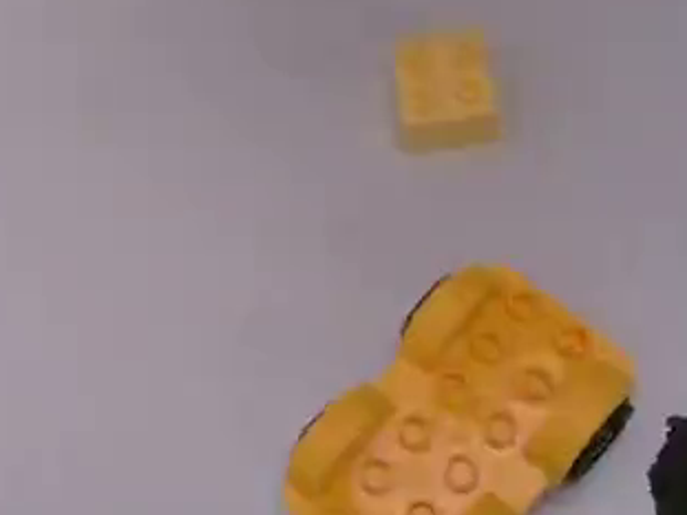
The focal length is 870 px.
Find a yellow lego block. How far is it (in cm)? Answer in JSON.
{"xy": [418, 478], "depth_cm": 22.3}
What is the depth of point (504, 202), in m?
0.288
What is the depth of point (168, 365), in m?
0.288
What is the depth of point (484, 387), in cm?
23.4
